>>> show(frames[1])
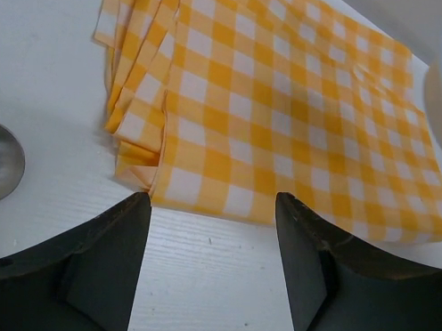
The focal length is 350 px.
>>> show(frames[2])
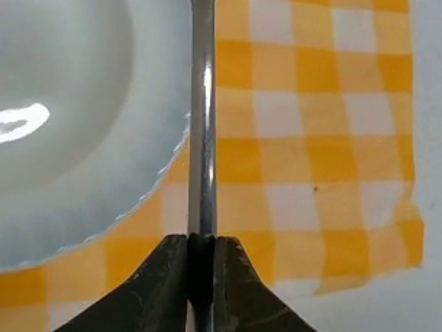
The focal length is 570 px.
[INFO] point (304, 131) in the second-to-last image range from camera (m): 0.378
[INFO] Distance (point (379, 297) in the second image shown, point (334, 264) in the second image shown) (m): 0.072
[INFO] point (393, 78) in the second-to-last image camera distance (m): 0.529
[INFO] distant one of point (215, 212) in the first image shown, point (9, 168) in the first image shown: point (215, 212) in the first image shown
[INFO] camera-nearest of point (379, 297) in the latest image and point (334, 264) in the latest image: point (334, 264) in the latest image
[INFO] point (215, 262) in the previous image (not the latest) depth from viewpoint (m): 0.284
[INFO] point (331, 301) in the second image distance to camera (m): 0.314
